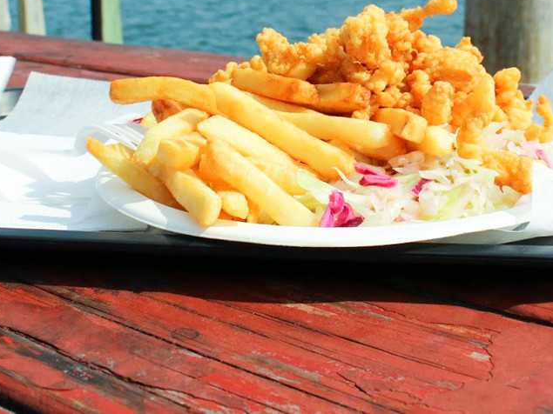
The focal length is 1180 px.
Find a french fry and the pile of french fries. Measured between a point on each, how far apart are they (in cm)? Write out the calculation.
French fry: pixel (279, 131), depth ≈ 60.5 cm
Pile of french fries: pixel (256, 143), depth ≈ 59.6 cm
Offset in the image plane ≈ 1.3 cm
Depth offset = 60.5 − 59.6 = 0.9 cm
Total distance = √(offset in the image plane² + depth offset²) = √(1.3² + 0.9²) = 1.6 cm
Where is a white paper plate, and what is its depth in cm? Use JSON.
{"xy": [296, 232], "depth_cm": 53.9}
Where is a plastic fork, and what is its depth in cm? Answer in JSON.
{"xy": [113, 133], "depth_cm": 65.5}
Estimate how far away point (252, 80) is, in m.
0.64
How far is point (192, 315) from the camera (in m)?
0.53
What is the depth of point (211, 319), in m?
0.52
